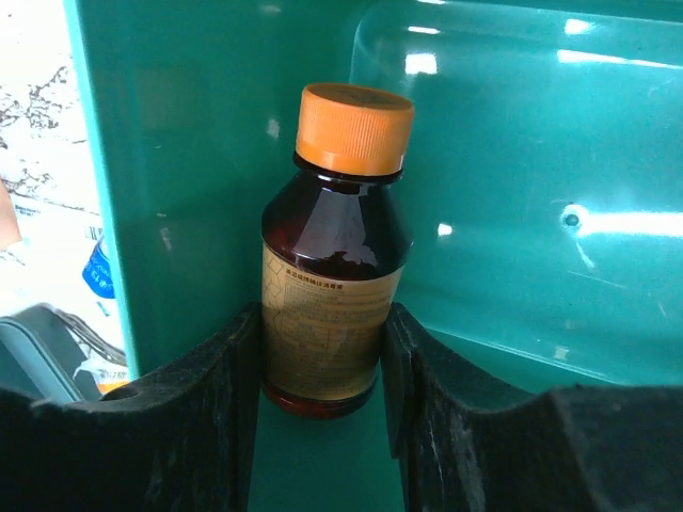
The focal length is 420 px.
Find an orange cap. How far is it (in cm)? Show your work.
Location: (354, 128)
Edges: (298, 120), (408, 140)
Apparent span = √((408 − 298)² + (140 − 120)²) = 112 px
True span ≈ 2.7 cm
Depth = focal length × true span ÷ apparent span = 420 × 2.7 ÷ 112 = 10.1 cm
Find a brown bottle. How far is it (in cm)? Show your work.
Location: (337, 242)
Edges: (263, 249), (406, 252)
Apparent span = √((406 − 263)² + (252 − 249)²) = 143 px
True span ≈ 3.8 cm
Depth = focal length × true span ÷ apparent span = 420 × 3.8 ÷ 143 = 11.2 cm
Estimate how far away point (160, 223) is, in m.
0.099
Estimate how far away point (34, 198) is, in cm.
27.8
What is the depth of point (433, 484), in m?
0.074
